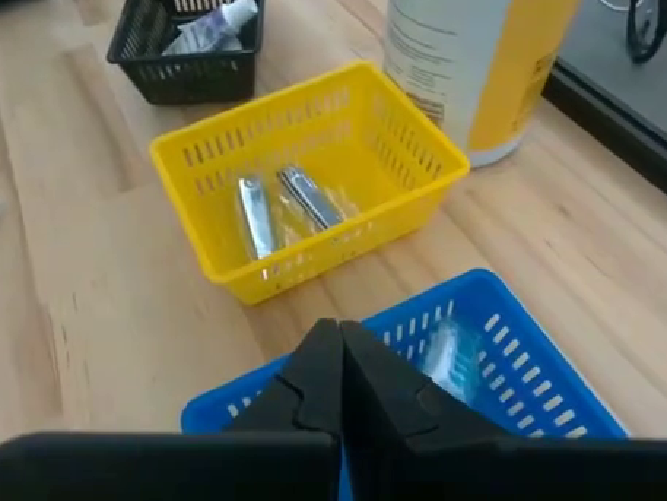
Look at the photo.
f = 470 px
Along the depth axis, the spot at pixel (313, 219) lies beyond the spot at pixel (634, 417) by 2.2 inches.
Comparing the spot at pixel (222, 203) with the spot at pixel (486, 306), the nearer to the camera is the spot at pixel (486, 306).
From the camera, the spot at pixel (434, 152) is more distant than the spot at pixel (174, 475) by 9.8 inches.
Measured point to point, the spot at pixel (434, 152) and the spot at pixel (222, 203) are 5.6 inches apart.
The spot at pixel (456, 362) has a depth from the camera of 8.4 inches.
